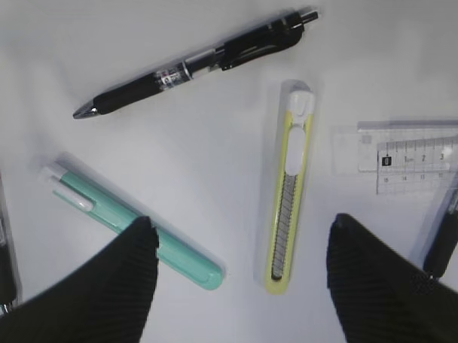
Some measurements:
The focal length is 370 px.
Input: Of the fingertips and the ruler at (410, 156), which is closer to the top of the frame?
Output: The ruler at (410, 156).
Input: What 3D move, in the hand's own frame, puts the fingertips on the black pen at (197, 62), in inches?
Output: Left by 0.8 inches; up by 1.3 inches; forward by 4.1 inches.
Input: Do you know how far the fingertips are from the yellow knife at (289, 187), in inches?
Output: 3.9 inches.
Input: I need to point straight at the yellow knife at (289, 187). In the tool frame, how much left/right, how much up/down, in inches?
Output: Right by 1.2 inches; down by 1.5 inches.
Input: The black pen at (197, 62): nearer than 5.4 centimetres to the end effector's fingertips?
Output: No.
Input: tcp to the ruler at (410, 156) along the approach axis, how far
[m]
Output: 0.075 metres.
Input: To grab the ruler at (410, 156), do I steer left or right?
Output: Right.
